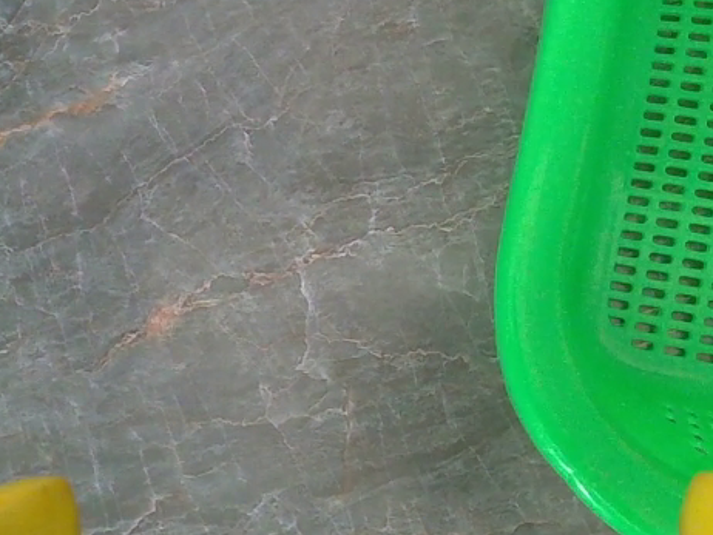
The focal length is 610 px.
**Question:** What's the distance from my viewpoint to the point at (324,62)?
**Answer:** About 25.1 centimetres

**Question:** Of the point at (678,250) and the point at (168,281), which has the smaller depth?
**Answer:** The point at (678,250)

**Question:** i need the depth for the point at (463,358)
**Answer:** About 23.2 centimetres

